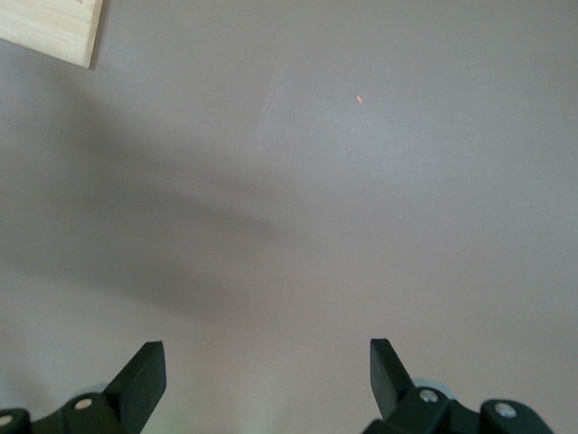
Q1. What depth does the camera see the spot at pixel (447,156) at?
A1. About 53.9 centimetres

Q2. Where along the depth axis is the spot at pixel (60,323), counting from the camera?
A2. About 62.6 centimetres

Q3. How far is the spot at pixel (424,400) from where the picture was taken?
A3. About 10.1 centimetres

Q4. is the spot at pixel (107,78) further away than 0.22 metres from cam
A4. Yep

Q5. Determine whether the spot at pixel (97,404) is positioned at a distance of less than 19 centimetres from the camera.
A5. Yep

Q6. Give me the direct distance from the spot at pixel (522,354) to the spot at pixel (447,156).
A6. About 37.1 centimetres

